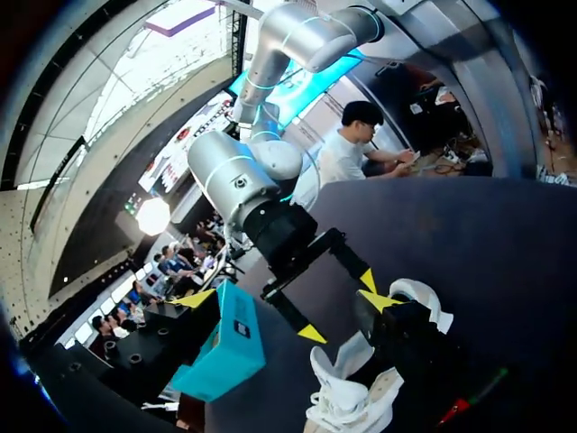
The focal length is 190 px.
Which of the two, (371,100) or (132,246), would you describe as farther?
(132,246)

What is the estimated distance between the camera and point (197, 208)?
18.692 ft

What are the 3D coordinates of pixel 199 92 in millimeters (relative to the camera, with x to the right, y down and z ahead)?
(-2662, -3910, 4404)

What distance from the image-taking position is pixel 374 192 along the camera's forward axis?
58.2 centimetres

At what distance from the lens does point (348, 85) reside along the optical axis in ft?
4.70

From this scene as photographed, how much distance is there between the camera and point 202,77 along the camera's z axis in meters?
3.97

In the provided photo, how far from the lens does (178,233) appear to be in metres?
5.69

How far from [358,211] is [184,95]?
595.2 cm

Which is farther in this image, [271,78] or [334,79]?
[334,79]

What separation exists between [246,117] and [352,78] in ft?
4.47

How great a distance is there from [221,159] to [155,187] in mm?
6631

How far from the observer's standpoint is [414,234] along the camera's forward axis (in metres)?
0.34

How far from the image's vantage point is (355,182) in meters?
0.75

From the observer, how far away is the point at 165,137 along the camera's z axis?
4.87 m

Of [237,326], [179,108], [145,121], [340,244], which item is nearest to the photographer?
[340,244]

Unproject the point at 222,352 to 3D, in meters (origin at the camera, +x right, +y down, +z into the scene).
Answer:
(-0.148, 0.301, 0.343)

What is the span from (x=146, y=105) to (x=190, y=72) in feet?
5.07

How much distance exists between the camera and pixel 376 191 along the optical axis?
0.58m

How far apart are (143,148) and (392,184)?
6.43 metres

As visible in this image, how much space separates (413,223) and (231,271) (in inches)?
90.78

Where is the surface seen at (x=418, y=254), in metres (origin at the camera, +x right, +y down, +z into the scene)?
(0.253, 0.065, 0.299)

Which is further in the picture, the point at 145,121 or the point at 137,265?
the point at 137,265

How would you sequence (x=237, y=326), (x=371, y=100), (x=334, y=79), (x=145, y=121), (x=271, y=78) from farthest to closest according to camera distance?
(x=145, y=121), (x=371, y=100), (x=334, y=79), (x=237, y=326), (x=271, y=78)
